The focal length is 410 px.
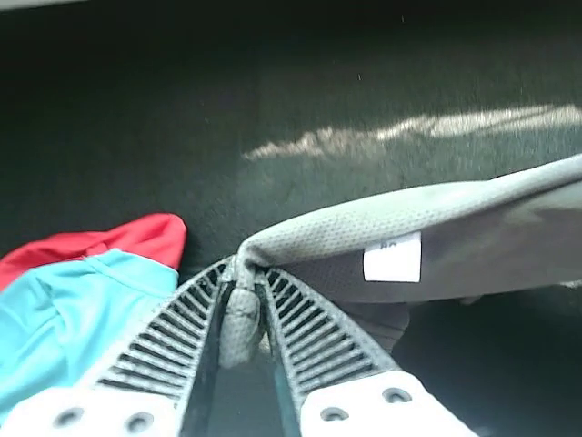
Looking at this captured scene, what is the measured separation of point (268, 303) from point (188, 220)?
275mm

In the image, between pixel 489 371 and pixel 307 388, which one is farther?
pixel 489 371

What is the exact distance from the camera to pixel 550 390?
28.8 centimetres

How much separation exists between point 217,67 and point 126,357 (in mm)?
358

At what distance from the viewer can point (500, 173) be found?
327 millimetres

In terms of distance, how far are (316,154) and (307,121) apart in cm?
3.2

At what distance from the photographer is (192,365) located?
0.291 ft

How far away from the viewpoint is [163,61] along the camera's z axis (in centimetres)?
41.7

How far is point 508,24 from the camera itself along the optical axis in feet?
1.16

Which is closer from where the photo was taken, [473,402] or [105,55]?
[473,402]

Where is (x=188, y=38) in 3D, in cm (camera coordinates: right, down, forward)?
(-9.3, -17.4, 41.6)

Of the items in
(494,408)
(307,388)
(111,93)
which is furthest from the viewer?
(111,93)

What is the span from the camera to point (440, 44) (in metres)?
0.36

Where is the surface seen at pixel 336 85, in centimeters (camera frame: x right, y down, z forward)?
(4.9, -11.5, 37.3)

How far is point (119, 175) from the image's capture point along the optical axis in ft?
1.31

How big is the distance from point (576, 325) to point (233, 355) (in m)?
0.29

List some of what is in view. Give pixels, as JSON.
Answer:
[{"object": "white label", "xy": [392, 258]}, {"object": "grey shirt", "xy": [472, 218]}]

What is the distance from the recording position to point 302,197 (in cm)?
35.8
